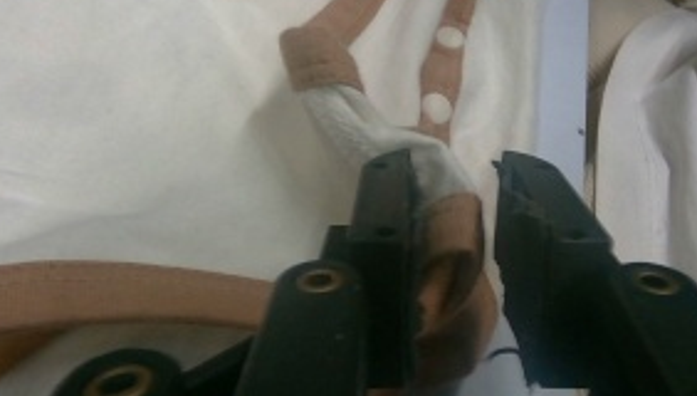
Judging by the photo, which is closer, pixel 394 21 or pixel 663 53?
pixel 394 21

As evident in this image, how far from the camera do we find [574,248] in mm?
72

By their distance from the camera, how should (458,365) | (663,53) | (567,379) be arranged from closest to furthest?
(567,379) → (458,365) → (663,53)

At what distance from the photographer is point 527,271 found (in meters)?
0.083

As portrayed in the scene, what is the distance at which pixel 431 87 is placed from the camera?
0.495ft

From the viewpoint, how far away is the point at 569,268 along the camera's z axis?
0.239ft

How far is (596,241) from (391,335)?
0.032 meters

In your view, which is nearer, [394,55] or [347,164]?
[347,164]

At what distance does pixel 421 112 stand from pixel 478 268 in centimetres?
6.2

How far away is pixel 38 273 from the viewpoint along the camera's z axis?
96 millimetres

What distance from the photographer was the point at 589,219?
7.9 centimetres

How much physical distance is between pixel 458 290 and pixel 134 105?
99 millimetres

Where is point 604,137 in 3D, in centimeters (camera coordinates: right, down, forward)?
(9.9, -2.3, 19.7)

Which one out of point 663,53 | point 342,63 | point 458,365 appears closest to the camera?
point 458,365

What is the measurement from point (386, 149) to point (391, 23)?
7.1 centimetres

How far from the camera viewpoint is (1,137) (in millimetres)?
139

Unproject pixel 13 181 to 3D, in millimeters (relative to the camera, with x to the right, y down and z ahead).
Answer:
(-77, -4, 133)

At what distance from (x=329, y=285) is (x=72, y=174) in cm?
9.1

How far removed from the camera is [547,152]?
14.6 cm

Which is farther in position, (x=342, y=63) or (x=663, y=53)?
(x=663, y=53)

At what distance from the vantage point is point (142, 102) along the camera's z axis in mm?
146

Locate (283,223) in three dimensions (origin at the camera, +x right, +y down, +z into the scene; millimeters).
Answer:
(-15, 6, 130)

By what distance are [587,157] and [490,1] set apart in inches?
2.75
